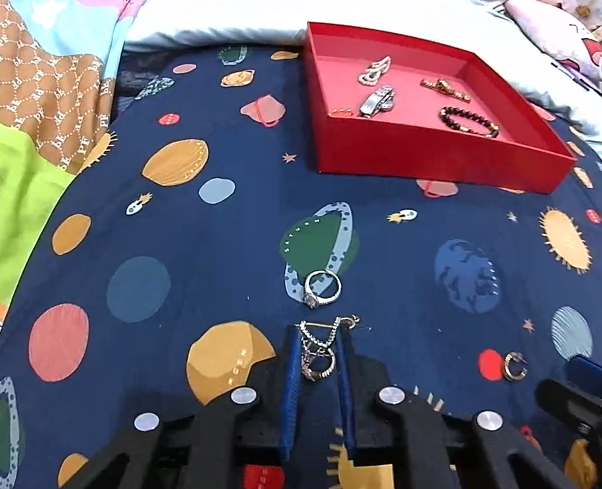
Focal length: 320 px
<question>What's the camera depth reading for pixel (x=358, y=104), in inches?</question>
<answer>It's about 11.4 in away.</answer>
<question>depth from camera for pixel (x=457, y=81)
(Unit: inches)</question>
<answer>It's 14.5 in away.</answer>
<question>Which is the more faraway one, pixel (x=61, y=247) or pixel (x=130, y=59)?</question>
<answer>Pixel (x=130, y=59) is the more distant one.</answer>
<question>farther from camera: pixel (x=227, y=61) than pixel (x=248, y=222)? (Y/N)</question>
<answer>Y</answer>
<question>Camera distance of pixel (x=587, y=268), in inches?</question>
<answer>The depth is 7.8 in.</answer>
